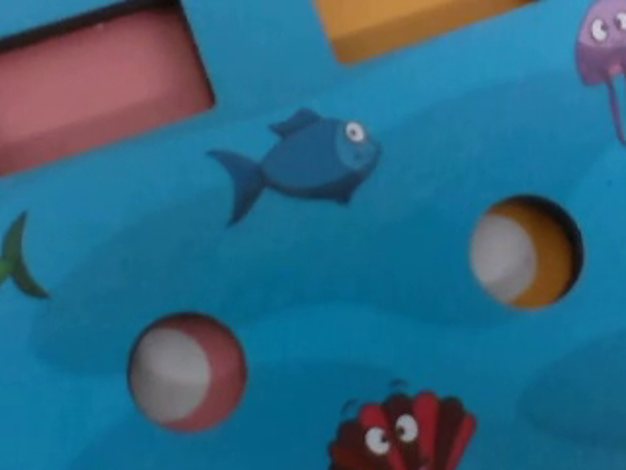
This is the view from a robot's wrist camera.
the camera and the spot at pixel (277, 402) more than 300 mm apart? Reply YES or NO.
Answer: NO
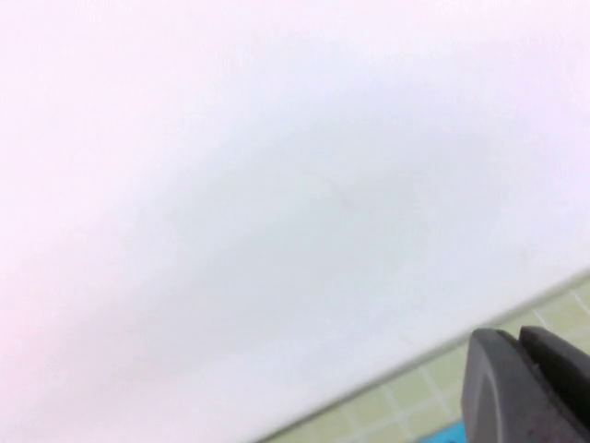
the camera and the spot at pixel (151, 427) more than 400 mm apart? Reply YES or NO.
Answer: YES
